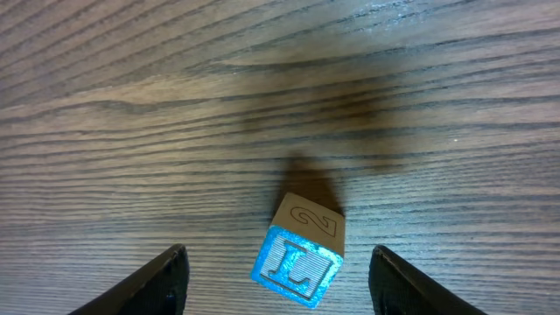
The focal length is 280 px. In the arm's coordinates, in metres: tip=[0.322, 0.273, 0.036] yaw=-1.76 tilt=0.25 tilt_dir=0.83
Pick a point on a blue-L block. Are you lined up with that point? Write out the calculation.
Blue-L block: pixel (296, 267)
Where the gripper would land: (284, 239)
Gap right in the picture ~ 0.004 m
Gap up in the picture ~ -0.011 m
Picture right, in the arm's axes = (cos(yaw), sin(yaw)) = (cos(-1.76), sin(-1.76)) = (-0.188, -0.982)
Picture up, in the arm's axes = (-sin(yaw), cos(yaw)) = (0.982, -0.188)
Move = gap right * picture right + gap up * picture up = 0.004 * (-0.188, -0.982) + (-0.011) * (0.982, -0.188) = (-0.012, -0.002) m
New position = tip + move = (0.322, 0.273) + (-0.012, -0.002) = (0.310, 0.271) m
Distance to move = sqrt((-0.012)**2 + (-0.002)**2) = 0.012 m
Lined up (within 0.02 m)? 0.012 < 0.02, so yes
